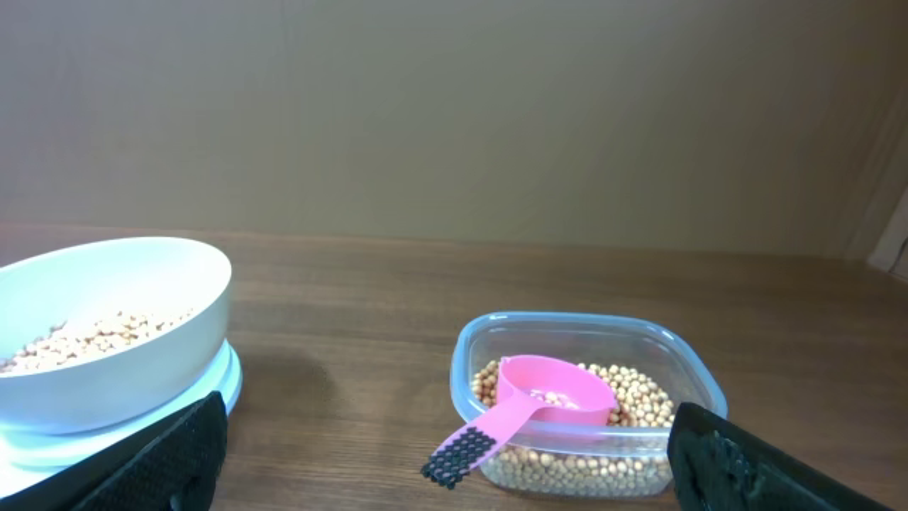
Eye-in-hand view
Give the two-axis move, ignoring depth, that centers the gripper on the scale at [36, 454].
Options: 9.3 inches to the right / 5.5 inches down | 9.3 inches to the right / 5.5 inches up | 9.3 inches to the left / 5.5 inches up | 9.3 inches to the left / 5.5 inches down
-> 9.3 inches to the left / 5.5 inches down
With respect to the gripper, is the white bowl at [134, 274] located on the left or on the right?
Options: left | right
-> left
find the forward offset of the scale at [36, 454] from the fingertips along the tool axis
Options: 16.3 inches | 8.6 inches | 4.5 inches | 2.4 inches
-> 4.5 inches
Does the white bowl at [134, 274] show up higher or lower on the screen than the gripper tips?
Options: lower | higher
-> higher
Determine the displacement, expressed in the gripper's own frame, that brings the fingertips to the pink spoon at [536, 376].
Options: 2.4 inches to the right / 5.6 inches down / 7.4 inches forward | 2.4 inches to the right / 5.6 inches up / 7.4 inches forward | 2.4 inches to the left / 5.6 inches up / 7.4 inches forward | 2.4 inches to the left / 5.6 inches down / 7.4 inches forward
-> 2.4 inches to the right / 5.6 inches down / 7.4 inches forward
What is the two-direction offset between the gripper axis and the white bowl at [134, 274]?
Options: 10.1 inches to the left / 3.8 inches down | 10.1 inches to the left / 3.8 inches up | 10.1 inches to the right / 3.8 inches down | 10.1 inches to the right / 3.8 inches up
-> 10.1 inches to the left / 3.8 inches down
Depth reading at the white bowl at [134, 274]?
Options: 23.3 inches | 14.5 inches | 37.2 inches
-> 14.5 inches
